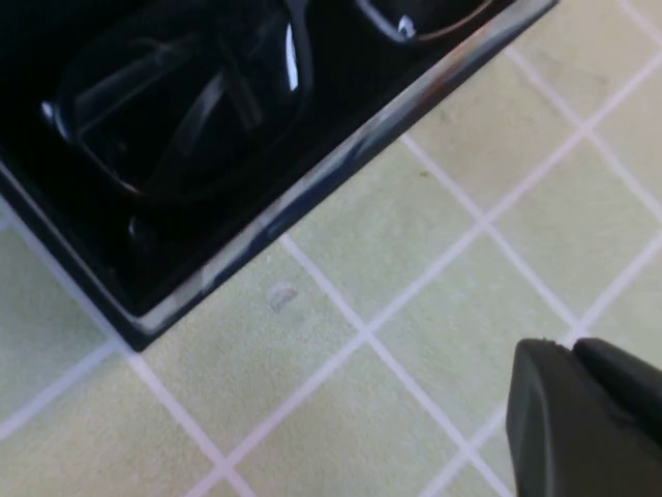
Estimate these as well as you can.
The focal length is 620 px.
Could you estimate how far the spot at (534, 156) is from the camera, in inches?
about 7.7 inches
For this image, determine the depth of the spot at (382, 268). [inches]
about 6.9 inches
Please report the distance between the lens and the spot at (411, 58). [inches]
about 6.1 inches
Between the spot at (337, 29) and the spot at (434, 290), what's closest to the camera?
the spot at (337, 29)
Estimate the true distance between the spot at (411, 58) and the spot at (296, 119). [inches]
about 1.3 inches
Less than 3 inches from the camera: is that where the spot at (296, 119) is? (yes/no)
no
